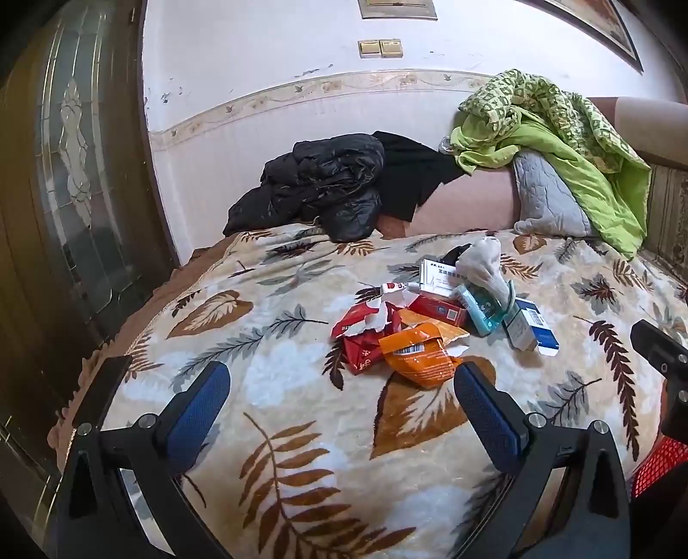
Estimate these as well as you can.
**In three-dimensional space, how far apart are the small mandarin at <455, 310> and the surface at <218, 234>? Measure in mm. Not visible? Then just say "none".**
none

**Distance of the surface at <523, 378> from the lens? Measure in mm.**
228

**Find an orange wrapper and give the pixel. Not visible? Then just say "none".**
<417, 357>

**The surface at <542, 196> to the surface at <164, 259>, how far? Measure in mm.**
1428

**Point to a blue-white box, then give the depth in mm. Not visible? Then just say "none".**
<531, 329>, 250 mm

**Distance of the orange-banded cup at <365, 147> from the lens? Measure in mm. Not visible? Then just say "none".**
none

